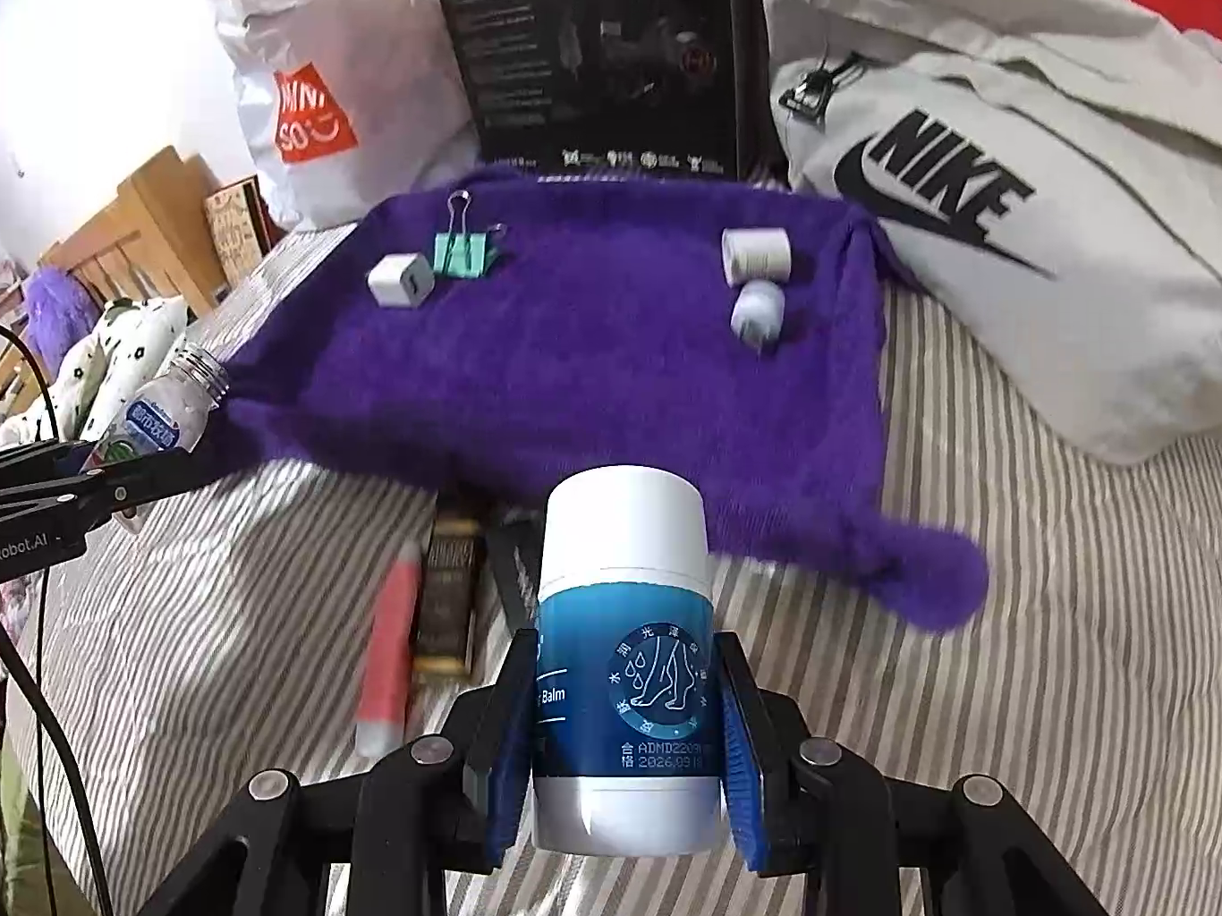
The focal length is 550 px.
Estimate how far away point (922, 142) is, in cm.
19.5
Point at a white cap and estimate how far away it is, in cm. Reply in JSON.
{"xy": [616, 525], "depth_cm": 10.3}
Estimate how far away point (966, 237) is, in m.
0.198
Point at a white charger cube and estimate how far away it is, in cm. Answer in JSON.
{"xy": [403, 279], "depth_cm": 28.4}
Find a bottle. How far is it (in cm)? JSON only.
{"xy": [169, 409], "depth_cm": 16.5}
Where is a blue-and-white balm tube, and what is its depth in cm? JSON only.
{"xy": [626, 695], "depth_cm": 8.8}
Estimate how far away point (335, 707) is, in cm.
18.6
